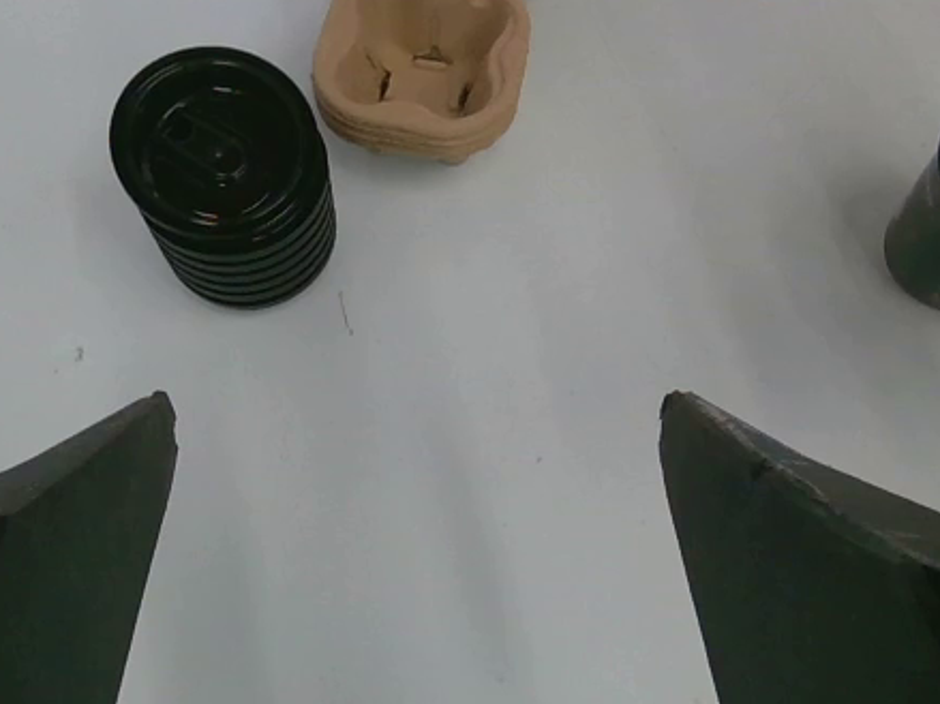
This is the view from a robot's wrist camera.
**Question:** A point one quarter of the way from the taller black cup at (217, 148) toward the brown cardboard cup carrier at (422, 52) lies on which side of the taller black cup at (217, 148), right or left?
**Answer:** right

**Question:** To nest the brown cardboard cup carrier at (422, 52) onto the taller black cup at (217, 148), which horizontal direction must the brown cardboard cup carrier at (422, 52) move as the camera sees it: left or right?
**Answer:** left

